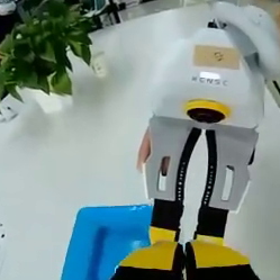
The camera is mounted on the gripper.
1. What distance is the green potted plant at pixel [38, 55] from the camera at (centimeters)?
54.3
2. Is it the point at [269, 240] or the point at [270, 141] that's farther from the camera?
point at [270, 141]
3. Which is further off, the point at [189, 194] or the point at [187, 125]?
point at [189, 194]
4. What is the range offset of the point at [72, 73] behind the point at [211, 61] (centimeters)?
88.5
5. Let me know whether the point at [216, 172] is farther from the camera than 13 cm. Yes or no?
yes
6. What is the direct line distance between the point at [187, 125] and the green potted plant at pixel [38, 55] (centimeters)?
51.5
